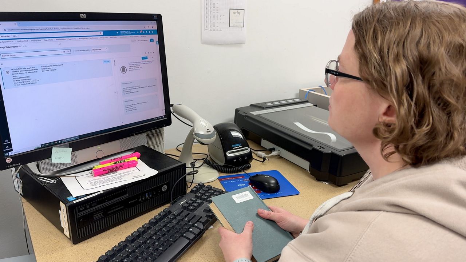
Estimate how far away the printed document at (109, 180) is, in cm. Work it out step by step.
Edge pixels: (66, 188), (152, 168)
Physical span ≈ 23.0 cm
Apparent span = √((152 − 66)² + (188 − 168)²) = 88 px
Focal length ≈ 350 px
Depth = focal length × physical span / apparent span = 350 × 23.0 / 88 = 91.5 cm
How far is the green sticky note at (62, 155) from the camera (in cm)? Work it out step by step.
Edge pixels: (51, 155), (71, 155)
Physical span ≈ 5.2 cm
Apparent span = 71 − 51 = 20 px
Depth = focal length × physical span / apparent span = 350 × 5.2 / 20 = 91.0 cm
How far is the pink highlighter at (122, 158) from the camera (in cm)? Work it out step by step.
Edge pixels: (99, 162), (140, 154)
Physical span ≈ 12.1 cm
Apparent span = √((140 − 99)² + (162 − 154)²) = 42 px
Depth = focal length × physical span / apparent span = 350 × 12.1 / 42 = 100.8 cm
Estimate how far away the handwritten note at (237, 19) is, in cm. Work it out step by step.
Edge pixels: (236, 8), (236, 27)
Physical span ≈ 7.8 cm
Apparent span = 27 − 8 = 19 px
Depth = focal length × physical span / apparent span = 350 × 7.8 / 19 = 143.7 cm
